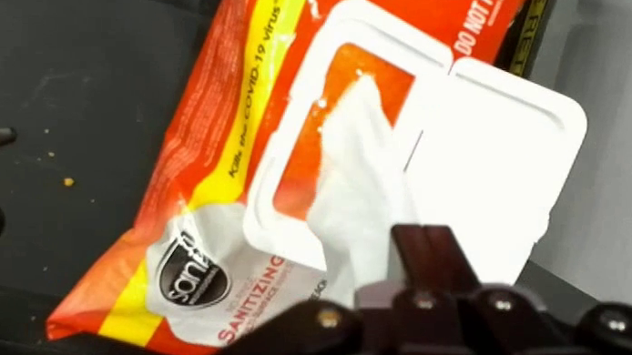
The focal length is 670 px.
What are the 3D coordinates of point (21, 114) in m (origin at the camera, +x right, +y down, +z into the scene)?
(-0.145, -0.031, 0.327)

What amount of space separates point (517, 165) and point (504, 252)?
40 millimetres

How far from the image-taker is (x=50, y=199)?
0.336 meters

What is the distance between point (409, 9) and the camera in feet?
0.952

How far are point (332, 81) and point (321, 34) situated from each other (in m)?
0.020

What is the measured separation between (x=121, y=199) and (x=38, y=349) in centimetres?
9.1

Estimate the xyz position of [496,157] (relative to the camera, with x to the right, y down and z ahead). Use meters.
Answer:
(0.082, -0.009, 0.306)

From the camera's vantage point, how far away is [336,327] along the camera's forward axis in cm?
11.6

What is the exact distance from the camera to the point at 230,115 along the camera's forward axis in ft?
0.981

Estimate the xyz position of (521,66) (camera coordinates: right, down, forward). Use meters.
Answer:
(0.102, -0.055, 0.335)

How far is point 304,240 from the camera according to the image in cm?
28.5

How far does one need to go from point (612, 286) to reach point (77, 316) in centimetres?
30.4

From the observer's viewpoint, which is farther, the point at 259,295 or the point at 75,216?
the point at 75,216

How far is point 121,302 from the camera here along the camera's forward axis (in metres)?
0.297

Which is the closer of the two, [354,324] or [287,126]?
[354,324]

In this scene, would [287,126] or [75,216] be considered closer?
[287,126]

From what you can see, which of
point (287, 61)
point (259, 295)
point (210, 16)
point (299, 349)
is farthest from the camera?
point (210, 16)

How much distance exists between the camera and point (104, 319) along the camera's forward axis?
299 mm

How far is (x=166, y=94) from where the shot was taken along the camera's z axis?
1.102 ft

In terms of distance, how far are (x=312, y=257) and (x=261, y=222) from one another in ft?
0.090

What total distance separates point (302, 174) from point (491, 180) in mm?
89

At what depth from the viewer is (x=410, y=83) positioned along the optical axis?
0.297m

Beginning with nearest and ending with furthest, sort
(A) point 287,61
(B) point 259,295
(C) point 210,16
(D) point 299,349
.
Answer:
(D) point 299,349 < (A) point 287,61 < (B) point 259,295 < (C) point 210,16
